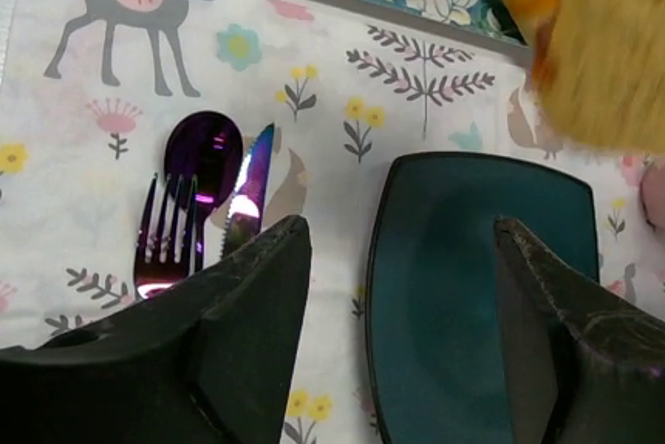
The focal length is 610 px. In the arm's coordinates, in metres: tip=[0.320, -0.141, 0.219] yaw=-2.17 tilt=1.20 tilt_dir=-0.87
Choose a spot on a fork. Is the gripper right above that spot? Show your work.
Fork: at (160, 268)
Where the gripper would land: (192, 268)
Error right in the picture ≈ -0.016 m
Error up in the picture ≈ -0.001 m
Picture right, in the arm's axes = (cos(yaw), sin(yaw)) = (cos(-2.17), sin(-2.17)) = (-0.564, -0.826)
Picture up, in the arm's axes = (-sin(yaw), cos(yaw)) = (0.826, -0.564)
Move = error right * picture right + error up * picture up = -0.016 * (-0.564, -0.826) + (-0.001) * (0.826, -0.564) = (0.008, 0.014) m
New position = tip + move = (0.320, -0.141) + (0.008, 0.014) = (0.328, -0.127) m
Distance to move = sqrt(0.008^2 + 0.014^2) = 0.016 m
Lined up (within 0.02 m)? 0.016 < 0.02, so yes
